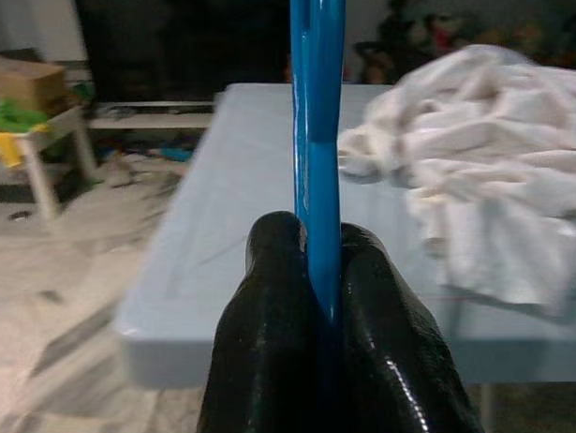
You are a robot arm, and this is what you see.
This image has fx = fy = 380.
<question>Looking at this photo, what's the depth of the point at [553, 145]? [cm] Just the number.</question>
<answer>27.4</answer>
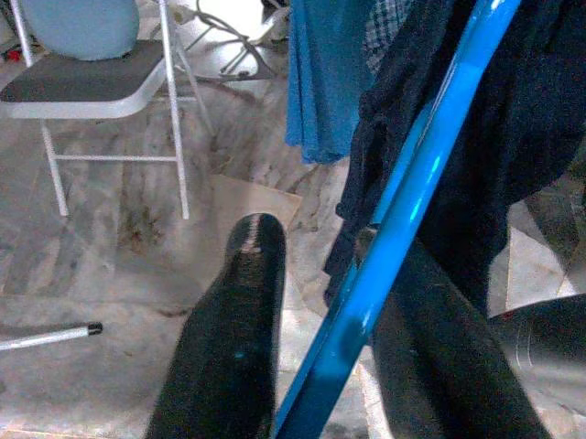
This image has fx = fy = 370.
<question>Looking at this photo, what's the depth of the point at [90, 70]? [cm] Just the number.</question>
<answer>95.4</answer>
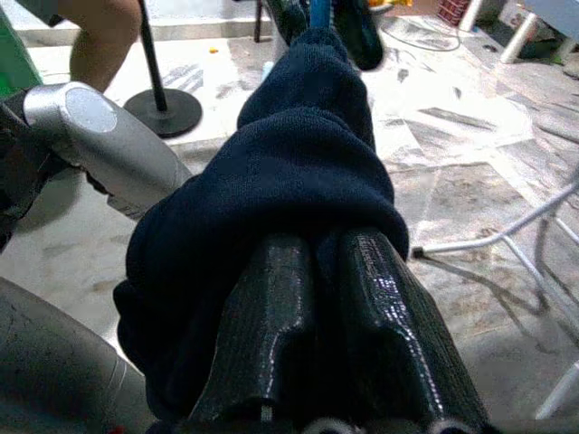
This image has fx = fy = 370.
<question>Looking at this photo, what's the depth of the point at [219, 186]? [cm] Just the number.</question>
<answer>8.6</answer>
